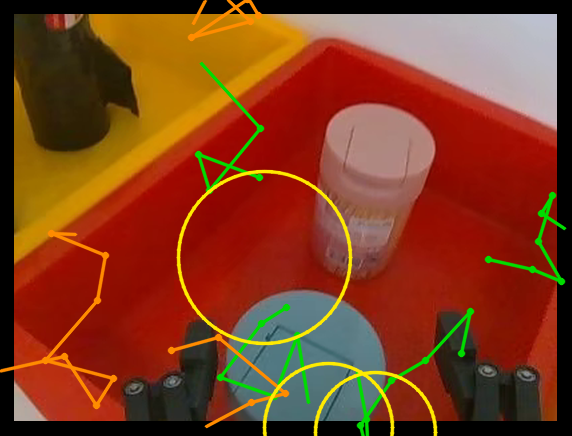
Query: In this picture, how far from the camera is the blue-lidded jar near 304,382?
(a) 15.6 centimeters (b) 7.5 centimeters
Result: (a) 15.6 centimeters
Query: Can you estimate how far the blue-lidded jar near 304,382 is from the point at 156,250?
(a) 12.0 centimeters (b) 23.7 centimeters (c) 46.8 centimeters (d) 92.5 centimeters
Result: (a) 12.0 centimeters
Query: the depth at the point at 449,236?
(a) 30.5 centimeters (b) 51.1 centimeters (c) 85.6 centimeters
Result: (a) 30.5 centimeters
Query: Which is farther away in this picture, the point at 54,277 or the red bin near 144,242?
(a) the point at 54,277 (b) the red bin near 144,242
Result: (b) the red bin near 144,242
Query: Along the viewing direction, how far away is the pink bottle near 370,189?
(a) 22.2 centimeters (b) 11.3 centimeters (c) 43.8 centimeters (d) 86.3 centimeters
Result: (a) 22.2 centimeters
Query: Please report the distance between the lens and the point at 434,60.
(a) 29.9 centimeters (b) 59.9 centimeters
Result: (a) 29.9 centimeters
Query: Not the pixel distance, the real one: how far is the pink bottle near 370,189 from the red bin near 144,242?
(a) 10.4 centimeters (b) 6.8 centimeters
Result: (a) 10.4 centimeters
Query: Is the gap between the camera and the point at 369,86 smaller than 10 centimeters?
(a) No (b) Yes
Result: (a) No
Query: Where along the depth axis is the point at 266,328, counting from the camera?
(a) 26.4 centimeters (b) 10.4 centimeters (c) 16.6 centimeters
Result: (c) 16.6 centimeters
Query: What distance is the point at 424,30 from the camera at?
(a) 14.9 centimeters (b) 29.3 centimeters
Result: (b) 29.3 centimeters
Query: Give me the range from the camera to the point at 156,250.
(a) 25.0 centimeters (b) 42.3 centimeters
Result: (a) 25.0 centimeters
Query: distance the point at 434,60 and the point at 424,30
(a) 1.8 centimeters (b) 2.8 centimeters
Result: (a) 1.8 centimeters
